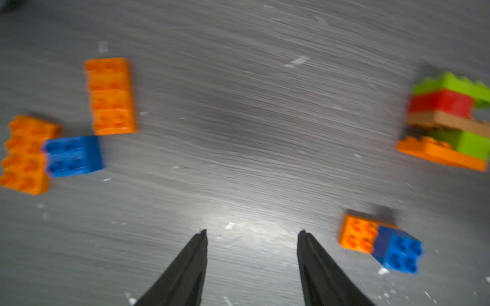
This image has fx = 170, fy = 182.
lateral offset of the loose orange brick from the gripper fingers?
Options: right 0.126 m | left 0.126 m
left 0.126 m
vertical distance from gripper axis to the loose orange brick (gripper frame)?
Options: up 0.058 m | down 0.058 m
up 0.058 m
Project the fingertip-to-loose orange brick vector onto the approach axis: how long is it?
Options: 0.058 m | 0.095 m
0.095 m
